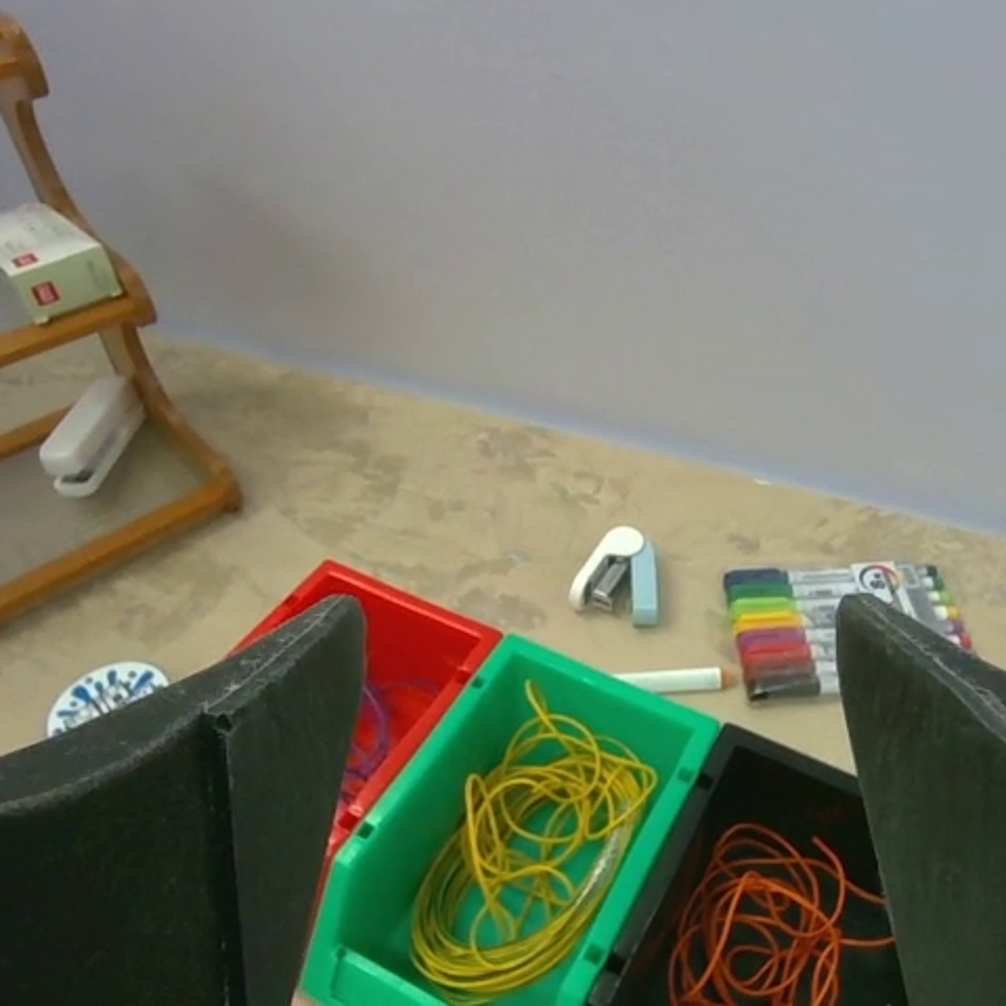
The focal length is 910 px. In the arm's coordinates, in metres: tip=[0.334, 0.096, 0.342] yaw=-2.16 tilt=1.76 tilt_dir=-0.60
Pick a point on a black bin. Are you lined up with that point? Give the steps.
Black bin: pixel (766, 786)
Where the gripper would land if lowered straight down: below the picture
Error right in the picture ≈ 0.068 m
Error up in the picture ≈ 0.138 m
Picture right, in the arm's axes = (cos(yaw), sin(yaw)) = (cos(-2.16), sin(-2.16)) = (-0.556, -0.831)
Picture up, in the arm's axes = (-sin(yaw), cos(yaw)) = (0.831, -0.556)
Move = error right × picture right + error up × picture up = 0.068 × (-0.556, -0.831) + 0.138 × (0.831, -0.556) = (0.077, -0.133) m
Target = tip + move = (0.334, 0.096) + (0.077, -0.133) = (0.411, -0.037) m
Distance to move = √(0.077² + (-0.133)²) = 0.154 m
Lined up (within 0.02 m)? 0.154 ≥ 0.02, so no
